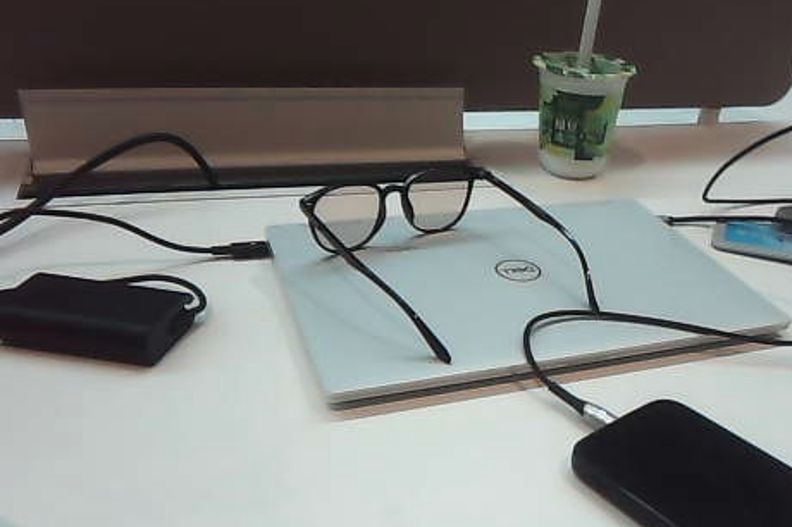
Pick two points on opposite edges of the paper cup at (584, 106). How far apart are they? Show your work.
Actual size ~ 9.6 cm
Edge pixels: (584, 68), (584, 176)
Size in the image = 176 - 68 = 108 px
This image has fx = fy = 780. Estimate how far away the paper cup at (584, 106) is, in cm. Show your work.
Distance from the camera = focal length * actual size / size in the image = 780 * 9.6 / 108 = 69.3 cm
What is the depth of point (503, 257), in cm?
53.5
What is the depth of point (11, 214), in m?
0.509
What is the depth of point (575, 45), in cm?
79.9
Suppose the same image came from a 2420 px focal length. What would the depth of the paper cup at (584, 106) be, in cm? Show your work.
Distance from the camera = focal length * actual size / size in the image = 2420 * 9.6 / 108 = 215.1 cm
